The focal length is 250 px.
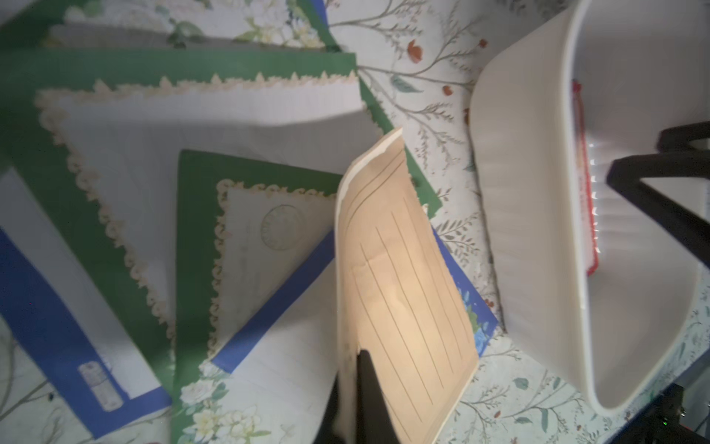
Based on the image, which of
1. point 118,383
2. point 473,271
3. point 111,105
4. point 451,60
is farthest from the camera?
point 473,271

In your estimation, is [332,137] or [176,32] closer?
[176,32]

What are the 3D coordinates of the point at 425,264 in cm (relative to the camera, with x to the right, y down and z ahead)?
(4.6, 2.6, 16.0)

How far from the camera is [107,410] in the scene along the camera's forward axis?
107mm

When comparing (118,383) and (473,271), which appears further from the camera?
(473,271)

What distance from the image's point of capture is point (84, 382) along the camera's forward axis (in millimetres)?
102

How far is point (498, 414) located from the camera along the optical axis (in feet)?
0.728

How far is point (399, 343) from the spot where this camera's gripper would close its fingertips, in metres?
0.065

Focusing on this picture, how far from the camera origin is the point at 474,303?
19.2cm

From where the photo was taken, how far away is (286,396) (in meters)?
0.137

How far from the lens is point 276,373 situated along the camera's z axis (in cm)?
13.2

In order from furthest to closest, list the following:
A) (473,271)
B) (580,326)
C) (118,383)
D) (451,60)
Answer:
(473,271) → (451,60) → (580,326) → (118,383)

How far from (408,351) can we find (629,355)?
184 millimetres

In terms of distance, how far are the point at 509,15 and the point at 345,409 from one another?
0.241m

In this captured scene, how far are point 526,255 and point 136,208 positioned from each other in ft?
0.651

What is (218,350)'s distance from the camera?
11.7cm

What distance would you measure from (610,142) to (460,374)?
219 millimetres

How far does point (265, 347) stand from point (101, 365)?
0.064 m

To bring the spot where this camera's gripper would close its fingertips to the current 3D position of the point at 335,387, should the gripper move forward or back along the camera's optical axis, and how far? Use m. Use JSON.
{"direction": "back", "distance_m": 0.021}

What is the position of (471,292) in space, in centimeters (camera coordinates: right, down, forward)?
(8.9, 5.1, 19.0)

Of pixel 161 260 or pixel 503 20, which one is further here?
pixel 503 20

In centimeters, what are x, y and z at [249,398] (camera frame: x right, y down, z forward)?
(-5.5, 8.6, 12.9)

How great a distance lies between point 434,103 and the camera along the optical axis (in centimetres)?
15.9

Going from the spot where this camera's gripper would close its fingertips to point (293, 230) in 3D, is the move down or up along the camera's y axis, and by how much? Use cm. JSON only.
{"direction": "up", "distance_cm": 4.6}

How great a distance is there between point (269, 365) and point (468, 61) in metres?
0.211

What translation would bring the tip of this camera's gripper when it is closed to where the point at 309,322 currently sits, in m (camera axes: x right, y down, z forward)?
(-0.024, 0.000, 0.039)

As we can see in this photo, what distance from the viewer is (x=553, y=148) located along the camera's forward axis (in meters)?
0.115
